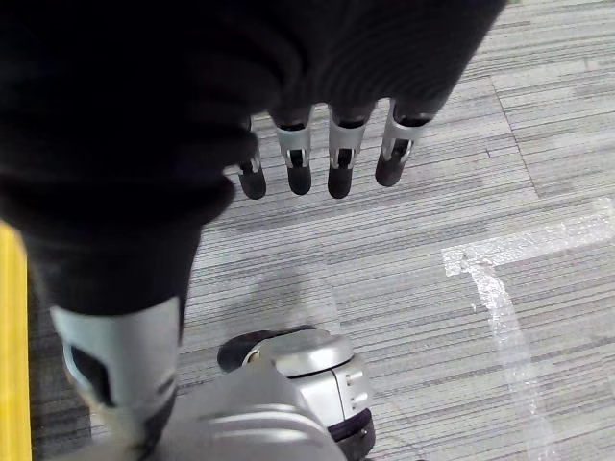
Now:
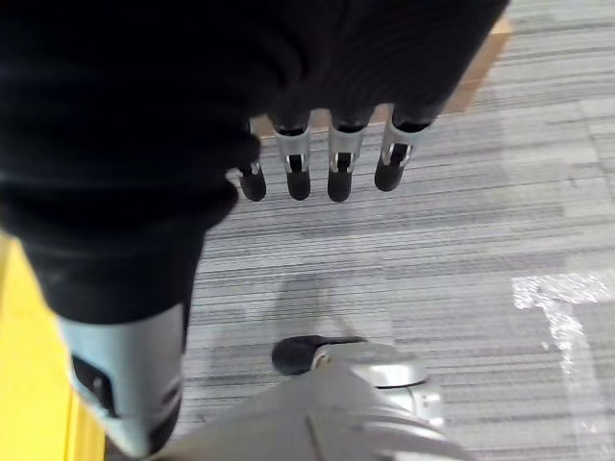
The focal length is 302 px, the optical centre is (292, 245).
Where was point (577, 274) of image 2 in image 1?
[496, 238]
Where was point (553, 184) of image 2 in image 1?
[471, 157]
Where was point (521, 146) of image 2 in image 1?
[440, 123]
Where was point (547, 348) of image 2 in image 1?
[475, 309]
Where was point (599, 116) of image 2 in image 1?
[509, 89]
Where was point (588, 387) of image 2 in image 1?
[515, 339]
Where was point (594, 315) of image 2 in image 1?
[514, 273]
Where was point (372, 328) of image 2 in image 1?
[319, 314]
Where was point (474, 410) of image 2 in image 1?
[417, 375]
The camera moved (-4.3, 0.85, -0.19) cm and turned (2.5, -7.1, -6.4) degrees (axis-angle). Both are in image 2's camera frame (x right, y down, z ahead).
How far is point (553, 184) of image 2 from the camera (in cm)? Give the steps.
Match in image 1: (471, 157)
Lens distortion: small
Corrected for the turn = (471, 157) rotated by (-2.5, 7.1, 6.4) degrees = (532, 188)
Shift in x = 532 - 553 = -21 px
Pixels from centre = 532 - 292 = 240 px
Depth = (focal length · move right - pixels from centre · move ahead) / shift = (302 · (-4.3) - 240 · (-0.19)) / (-21) = (-1298.6 - (-45.6)) / (-21) = -1253 / (-21) = 59.7 cm
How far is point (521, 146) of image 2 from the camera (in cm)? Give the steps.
Match in image 1: (440, 123)
Lens distortion: small
Corrected for the turn = (440, 123) rotated by (-2.5, 7.1, 6.4) degrees = (500, 150)
Shift in x = 500 - 521 = -21 px
Pixels from centre = 500 - 292 = 208 px
Depth = (focal length · move right - pixels from centre · move ahead) / shift = (302 · (-4.3) - 208 · (-0.19)) / (-21) = (-1298.6 - (-39.52)) / (-21) = -1259.08 / (-21) = 60.0 cm
